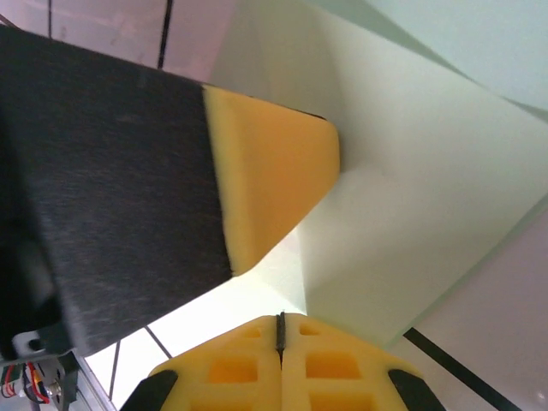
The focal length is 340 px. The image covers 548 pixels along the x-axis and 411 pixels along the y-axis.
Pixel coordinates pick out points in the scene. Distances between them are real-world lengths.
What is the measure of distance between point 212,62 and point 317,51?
0.040 meters

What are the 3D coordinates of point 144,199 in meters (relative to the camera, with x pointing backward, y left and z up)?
(-0.057, 0.022, 0.002)

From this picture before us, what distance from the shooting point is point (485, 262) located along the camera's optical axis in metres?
0.073

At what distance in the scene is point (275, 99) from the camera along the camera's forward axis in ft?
0.323

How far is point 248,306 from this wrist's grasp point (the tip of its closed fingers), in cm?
3.3

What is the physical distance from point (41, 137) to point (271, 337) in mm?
59

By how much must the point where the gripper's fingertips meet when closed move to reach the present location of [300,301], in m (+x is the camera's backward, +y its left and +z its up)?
(-0.015, -0.006, 0.005)

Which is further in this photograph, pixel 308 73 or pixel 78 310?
pixel 308 73

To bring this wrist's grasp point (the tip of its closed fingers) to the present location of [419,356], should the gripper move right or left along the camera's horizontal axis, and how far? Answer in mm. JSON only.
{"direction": "right", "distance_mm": 35}

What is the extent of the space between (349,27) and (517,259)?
0.064m

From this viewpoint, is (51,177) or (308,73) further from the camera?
(308,73)

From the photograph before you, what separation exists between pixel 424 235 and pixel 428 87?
33 millimetres

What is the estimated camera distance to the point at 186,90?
54 millimetres

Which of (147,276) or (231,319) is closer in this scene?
(147,276)

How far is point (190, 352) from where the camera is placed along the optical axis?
7.1cm

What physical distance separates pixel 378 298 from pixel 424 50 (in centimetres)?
6.1

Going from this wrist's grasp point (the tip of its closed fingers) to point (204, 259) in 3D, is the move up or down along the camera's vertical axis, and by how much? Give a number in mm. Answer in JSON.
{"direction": "up", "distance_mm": 25}

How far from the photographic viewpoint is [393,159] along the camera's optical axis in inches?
3.17

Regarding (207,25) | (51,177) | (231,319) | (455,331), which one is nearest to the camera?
(51,177)

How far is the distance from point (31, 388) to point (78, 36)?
34.0 centimetres

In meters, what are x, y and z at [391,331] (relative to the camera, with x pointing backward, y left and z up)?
(-0.090, -0.031, -0.033)

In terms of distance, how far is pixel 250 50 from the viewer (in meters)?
0.100

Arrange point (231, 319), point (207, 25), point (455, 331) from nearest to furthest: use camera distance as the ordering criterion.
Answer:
point (455, 331) → point (207, 25) → point (231, 319)

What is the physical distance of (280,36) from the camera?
0.093m

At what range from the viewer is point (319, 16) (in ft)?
0.279

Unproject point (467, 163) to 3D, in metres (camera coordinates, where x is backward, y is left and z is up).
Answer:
(-0.071, -0.041, 0.010)

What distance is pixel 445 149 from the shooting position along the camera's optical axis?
0.240 feet
